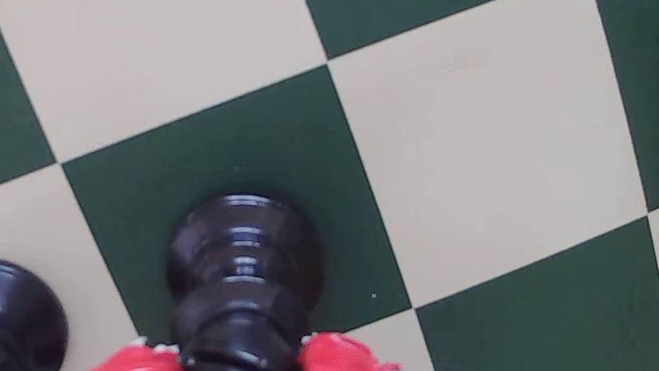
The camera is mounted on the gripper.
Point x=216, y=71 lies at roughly 5.2 inches from the camera.
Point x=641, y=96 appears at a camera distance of 5.5 inches.
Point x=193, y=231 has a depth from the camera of 5.2 inches.
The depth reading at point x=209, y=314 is 4.7 inches.
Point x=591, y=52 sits 5.4 inches from the camera.
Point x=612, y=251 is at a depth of 5.8 inches.
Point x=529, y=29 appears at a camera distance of 5.3 inches.
